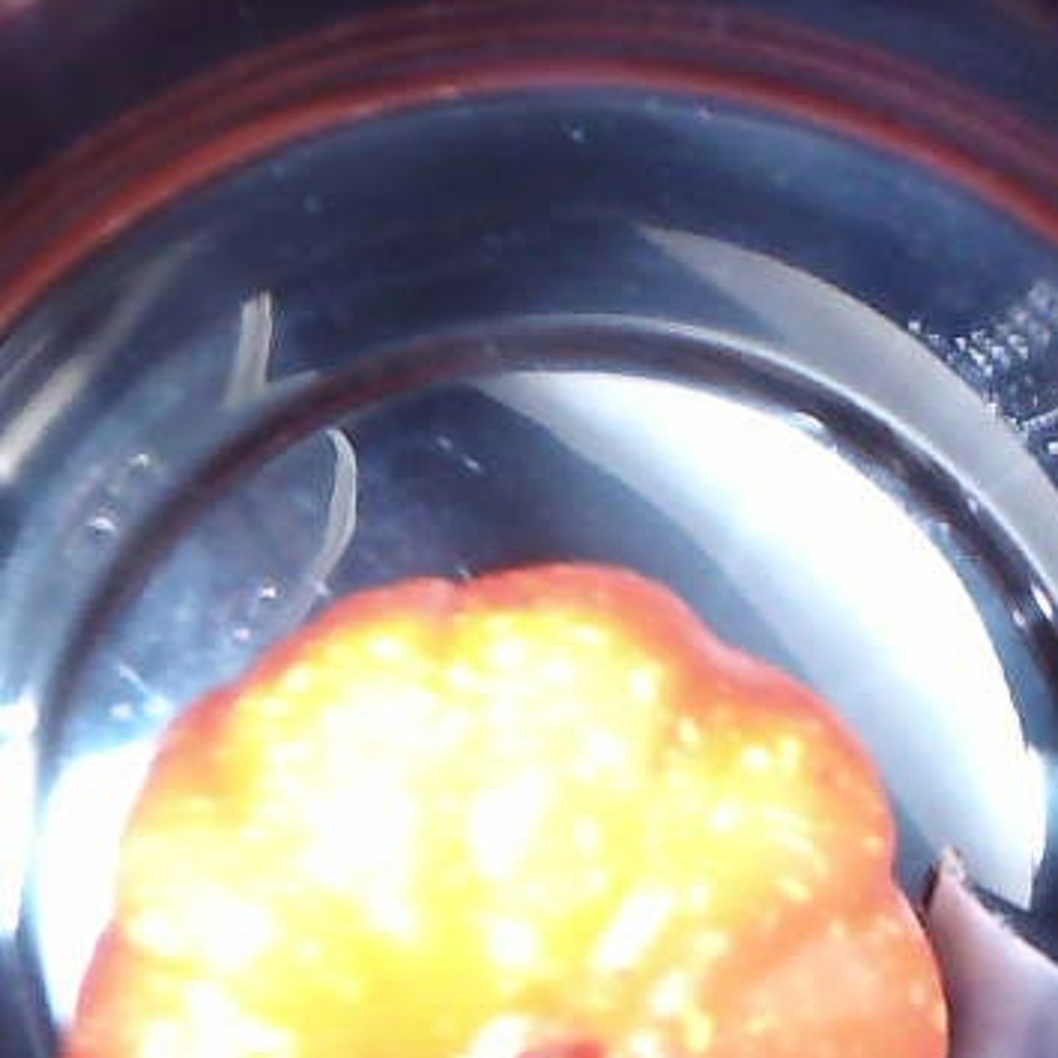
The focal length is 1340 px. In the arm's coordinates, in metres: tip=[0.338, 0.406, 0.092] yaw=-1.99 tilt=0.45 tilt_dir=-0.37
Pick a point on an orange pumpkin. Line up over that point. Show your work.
Orange pumpkin: pixel (491, 829)
Spot straight below the gripper: (453, 901)
Gap right in the image ≈ 0.004 m
Gap up in the image ≈ 0.009 m
Image right, in the arm's axes = (cos(yaw), sin(yaw)) = (cos(-1.99), sin(-1.99)) = (-0.407, -0.913)
Image up, in the arm's axes = (-sin(yaw), cos(yaw)) = (0.913, -0.407)
Move = gap right × image right + gap up × image up = 0.004 × (-0.407, -0.913) + 0.009 × (0.913, -0.407) = (0.007, -0.007) m
Target = tip + move = (0.338, 0.406) + (0.007, -0.007) = (0.345, 0.399) m
Distance to move = √(0.007² + (-0.007)²) = 0.010 m
Lined up before moving (within 0.02 m)? 0.010 < 0.02, so yes
